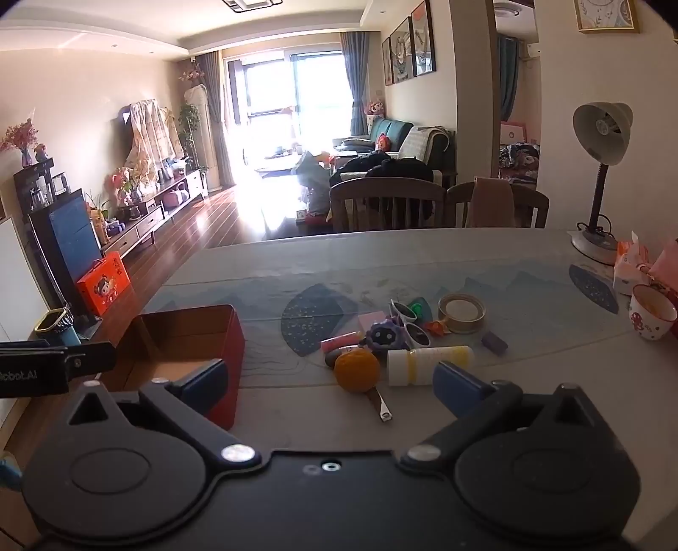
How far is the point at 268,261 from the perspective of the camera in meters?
0.69

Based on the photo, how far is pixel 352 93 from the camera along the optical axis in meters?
4.10

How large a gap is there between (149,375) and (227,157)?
15.548 feet

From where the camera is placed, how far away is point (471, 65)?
161.7 centimetres

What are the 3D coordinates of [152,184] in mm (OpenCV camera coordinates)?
(-2072, -1208, 3059)

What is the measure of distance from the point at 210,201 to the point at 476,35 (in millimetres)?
3950

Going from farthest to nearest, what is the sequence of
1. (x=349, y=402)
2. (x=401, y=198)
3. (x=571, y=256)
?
(x=401, y=198)
(x=571, y=256)
(x=349, y=402)

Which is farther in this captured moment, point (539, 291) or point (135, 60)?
point (135, 60)

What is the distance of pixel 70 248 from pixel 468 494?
8.249ft

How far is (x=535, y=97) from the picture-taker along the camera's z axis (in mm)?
3387

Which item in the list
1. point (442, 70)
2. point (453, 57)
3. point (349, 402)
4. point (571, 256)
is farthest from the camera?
point (442, 70)

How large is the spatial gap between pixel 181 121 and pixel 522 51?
545.0cm

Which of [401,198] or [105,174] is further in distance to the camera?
[105,174]

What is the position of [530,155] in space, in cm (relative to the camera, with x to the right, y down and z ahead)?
(225.5, -153.7, 285.9)

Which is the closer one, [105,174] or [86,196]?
[86,196]

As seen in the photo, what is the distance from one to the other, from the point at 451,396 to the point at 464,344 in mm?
351

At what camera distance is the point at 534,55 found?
304.9 centimetres

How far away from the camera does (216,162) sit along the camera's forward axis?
4.42 metres

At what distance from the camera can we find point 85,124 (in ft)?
6.44

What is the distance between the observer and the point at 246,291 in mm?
589

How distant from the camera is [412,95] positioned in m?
2.78

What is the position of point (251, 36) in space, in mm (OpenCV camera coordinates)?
(-1137, -3515, 3232)

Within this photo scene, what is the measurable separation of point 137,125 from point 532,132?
5.51 m
